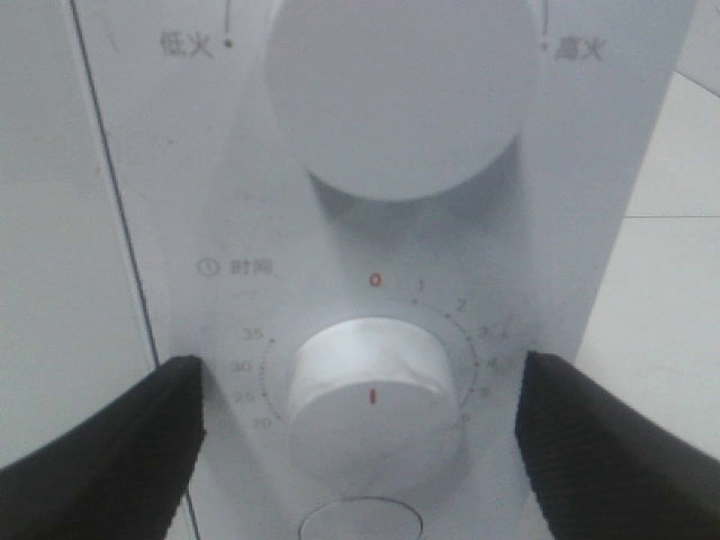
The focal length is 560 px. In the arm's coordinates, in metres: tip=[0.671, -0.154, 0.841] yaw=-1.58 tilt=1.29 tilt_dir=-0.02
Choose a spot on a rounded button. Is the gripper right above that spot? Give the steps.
Rounded button: pixel (360, 522)
Spot straight below the gripper: (361, 394)
Gap right in the image ≈ 0.004 m
Gap up in the image ≈ 0.004 m
Image right, in the arm's axes = (cos(yaw), sin(yaw)) = (cos(-1.58), sin(-1.58)) = (-0.009, -1.000)
Image up, in the arm's axes = (-sin(yaw), cos(yaw)) = (1.000, -0.009)
Move = gap right · image right + gap up · image up = 0.004 · (-0.009, -1.000) + 0.004 · (1.000, -0.009) = (0.004, -0.004) m
Goal = tip + move = (0.671, -0.154) + (0.004, -0.004) = (0.675, -0.158) m
Distance to move = √(0.004² + (-0.004)²) = 0.006 m
Lined up (within 0.02 m)? 0.006 < 0.02, so yes
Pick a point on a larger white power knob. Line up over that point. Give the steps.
Larger white power knob: pixel (401, 91)
Spot straight below the gripper: (361, 394)
Gap right in the image ≈ 0.001 m
Gap up in the image ≈ -0.005 m, ignoring height (the point only appears above the landing spot because of the viewpoint)
Image right, in the arm's axes = (cos(yaw), sin(yaw)) = (cos(-1.58), sin(-1.58)) = (-0.009, -1.000)
Image up, in the arm's axes = (-sin(yaw), cos(yaw)) = (1.000, -0.009)
Move = gap right · image right + gap up · image up = 0.001 · (-0.009, -1.000) + (-0.005) · (1.000, -0.009) = (-0.005, -0.001) m
Goal = tip + move = (0.671, -0.154) + (-0.005, -0.001) = (0.666, -0.155) m
Distance to move = √((-0.005)² + (-0.001)²) = 0.005 m
Lined up before moving (within 0.02 m)? 0.005 < 0.02, so yes
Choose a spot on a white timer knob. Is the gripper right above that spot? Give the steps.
White timer knob: pixel (376, 389)
Spot straight below the gripper: (361, 394)
Gap right in the image ≈ 0.002 m
Gap up in the image ≈ -0.008 m
Image right, in the arm's axes = (cos(yaw), sin(yaw)) = (cos(-1.58), sin(-1.58)) = (-0.009, -1.000)
Image up, in the arm's axes = (-sin(yaw), cos(yaw)) = (1.000, -0.009)
Move = gap right · image right + gap up · image up = 0.002 · (-0.009, -1.000) + (-0.008) · (1.000, -0.009) = (-0.008, -0.002) m
Goal = tip + move = (0.671, -0.154) + (-0.008, -0.002) = (0.663, -0.156) m
Distance to move = √((-0.008)² + (-0.002)²) = 0.008 m
Lined up (within 0.02 m)? 0.008 < 0.02, so yes
